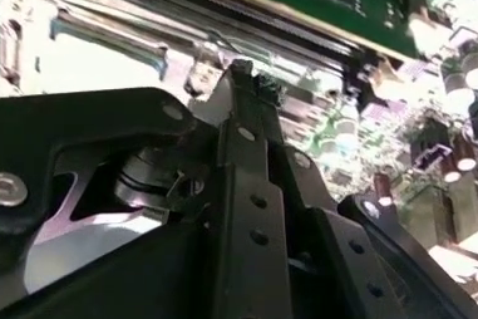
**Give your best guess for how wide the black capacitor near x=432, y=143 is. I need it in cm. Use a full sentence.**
The span of the black capacitor near x=432, y=143 from edge to edge is 1.4 cm.

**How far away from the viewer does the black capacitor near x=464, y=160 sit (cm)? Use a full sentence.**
The depth at the black capacitor near x=464, y=160 is 17.3 cm.

